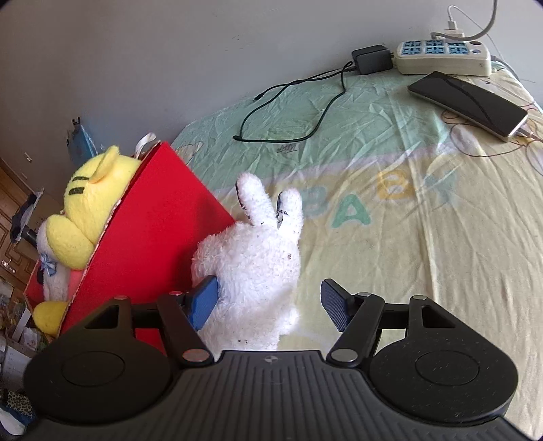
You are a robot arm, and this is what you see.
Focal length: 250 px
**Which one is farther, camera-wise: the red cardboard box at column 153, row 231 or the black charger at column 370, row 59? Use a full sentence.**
From the camera's viewpoint, the farther of the red cardboard box at column 153, row 231 and the black charger at column 370, row 59 is the black charger.

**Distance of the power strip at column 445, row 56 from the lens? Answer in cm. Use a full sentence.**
The estimated depth of the power strip at column 445, row 56 from the camera is 24 cm.

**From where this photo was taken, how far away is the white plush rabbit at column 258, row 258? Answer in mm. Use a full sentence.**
Relative to the camera, the white plush rabbit at column 258, row 258 sits at a depth of 130 mm.

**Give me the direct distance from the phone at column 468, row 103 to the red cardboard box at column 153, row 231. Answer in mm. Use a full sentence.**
In the real scene, the phone at column 468, row 103 and the red cardboard box at column 153, row 231 are separated by 345 mm, point to point.

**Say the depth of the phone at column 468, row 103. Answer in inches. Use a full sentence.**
Along the camera's viewing axis, the phone at column 468, row 103 is 8 in out.

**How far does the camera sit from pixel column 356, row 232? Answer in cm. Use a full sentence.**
In camera coordinates, pixel column 356, row 232 has a depth of 20 cm.

